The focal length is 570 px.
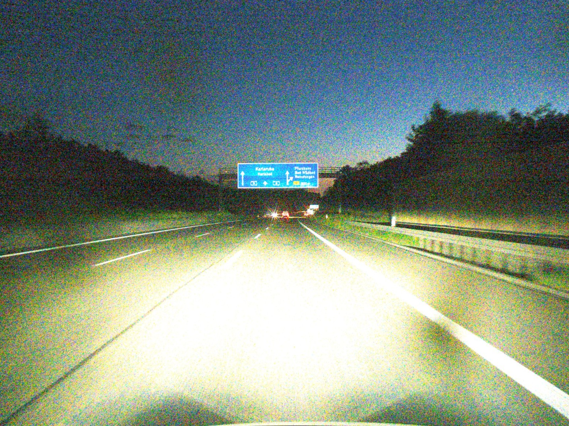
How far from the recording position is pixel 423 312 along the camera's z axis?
8.98 m

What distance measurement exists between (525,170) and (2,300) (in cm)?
1544

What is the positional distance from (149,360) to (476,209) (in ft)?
64.5

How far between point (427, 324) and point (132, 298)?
510cm

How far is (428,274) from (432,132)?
3303cm

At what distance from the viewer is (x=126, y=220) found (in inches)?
1434

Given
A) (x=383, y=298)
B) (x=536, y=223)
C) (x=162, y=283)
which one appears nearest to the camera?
(x=383, y=298)

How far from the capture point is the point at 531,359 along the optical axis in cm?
613

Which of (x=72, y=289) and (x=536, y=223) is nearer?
(x=72, y=289)

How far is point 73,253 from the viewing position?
20.2 meters

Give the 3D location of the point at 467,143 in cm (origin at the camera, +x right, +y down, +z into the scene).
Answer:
(1517, -550, 4742)

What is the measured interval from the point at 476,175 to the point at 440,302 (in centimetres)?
1437

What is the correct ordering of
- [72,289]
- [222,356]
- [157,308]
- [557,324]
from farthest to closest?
[72,289]
[157,308]
[557,324]
[222,356]

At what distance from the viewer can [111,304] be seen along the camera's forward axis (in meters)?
9.38

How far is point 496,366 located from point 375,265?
11.3 m

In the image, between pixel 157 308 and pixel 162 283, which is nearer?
pixel 157 308

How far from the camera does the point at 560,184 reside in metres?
16.1

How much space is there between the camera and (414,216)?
3411 cm

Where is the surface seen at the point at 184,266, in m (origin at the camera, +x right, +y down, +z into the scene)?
(-2.77, 1.41, 15.94)

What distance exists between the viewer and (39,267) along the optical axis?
600 inches

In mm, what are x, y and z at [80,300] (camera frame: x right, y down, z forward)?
(-3499, 1424, 9907)

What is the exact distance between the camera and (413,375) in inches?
219

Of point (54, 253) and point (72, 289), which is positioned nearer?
point (72, 289)
